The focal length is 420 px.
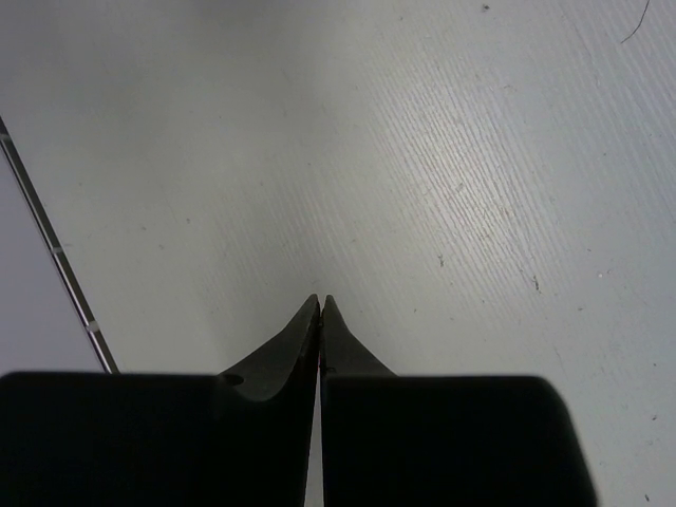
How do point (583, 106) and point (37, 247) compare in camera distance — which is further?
point (37, 247)

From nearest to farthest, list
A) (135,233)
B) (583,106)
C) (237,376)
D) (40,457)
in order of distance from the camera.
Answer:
(40,457) < (237,376) < (583,106) < (135,233)

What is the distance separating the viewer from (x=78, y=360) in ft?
1.01

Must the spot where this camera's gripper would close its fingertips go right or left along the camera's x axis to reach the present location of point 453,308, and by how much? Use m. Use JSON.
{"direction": "right", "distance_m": 0.082}

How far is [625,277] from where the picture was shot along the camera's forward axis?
255 millimetres

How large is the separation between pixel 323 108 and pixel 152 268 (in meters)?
0.17

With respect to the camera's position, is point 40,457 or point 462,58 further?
point 462,58

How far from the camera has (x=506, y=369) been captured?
0.27 metres

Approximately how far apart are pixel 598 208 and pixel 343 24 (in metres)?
0.20

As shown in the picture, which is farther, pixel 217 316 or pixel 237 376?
pixel 217 316

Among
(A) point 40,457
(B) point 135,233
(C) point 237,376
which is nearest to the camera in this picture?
(A) point 40,457

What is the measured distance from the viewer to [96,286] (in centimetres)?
30.7

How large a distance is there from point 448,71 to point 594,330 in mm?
189

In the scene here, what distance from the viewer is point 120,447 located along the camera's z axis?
1.19 inches

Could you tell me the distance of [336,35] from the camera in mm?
273

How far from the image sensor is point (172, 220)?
0.30 metres

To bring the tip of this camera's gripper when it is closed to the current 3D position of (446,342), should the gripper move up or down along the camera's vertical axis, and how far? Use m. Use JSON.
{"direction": "down", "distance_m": 0.038}

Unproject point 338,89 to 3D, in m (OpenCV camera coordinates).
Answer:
(0.000, -0.114, 0.275)

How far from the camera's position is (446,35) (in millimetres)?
263

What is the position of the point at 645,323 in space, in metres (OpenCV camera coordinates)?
(0.192, 0.040, 0.255)

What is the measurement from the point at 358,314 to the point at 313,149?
0.378 ft

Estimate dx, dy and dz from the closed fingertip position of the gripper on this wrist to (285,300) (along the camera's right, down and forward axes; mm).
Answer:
(-30, 12, 138)

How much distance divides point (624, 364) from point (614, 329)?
24mm

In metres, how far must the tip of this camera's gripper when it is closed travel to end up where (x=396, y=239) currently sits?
0.14

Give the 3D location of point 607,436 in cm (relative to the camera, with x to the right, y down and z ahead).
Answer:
(17.2, 11.3, 26.1)

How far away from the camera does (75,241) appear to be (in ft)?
1.01

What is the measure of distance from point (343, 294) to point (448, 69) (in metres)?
0.16
